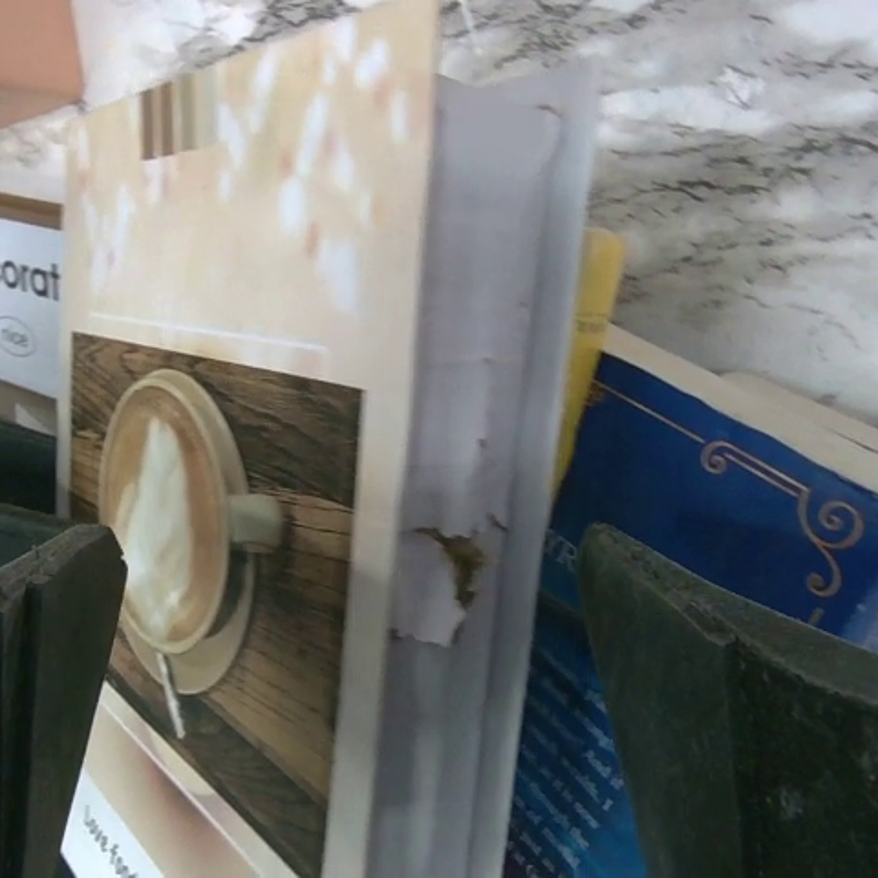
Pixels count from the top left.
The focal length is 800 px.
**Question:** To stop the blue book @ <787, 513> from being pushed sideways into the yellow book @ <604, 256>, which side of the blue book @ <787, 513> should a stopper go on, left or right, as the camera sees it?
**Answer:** Left.

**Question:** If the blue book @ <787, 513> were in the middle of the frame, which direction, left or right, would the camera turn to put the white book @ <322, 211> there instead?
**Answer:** Left.

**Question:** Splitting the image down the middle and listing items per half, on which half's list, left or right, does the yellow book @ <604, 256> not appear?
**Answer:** Left.

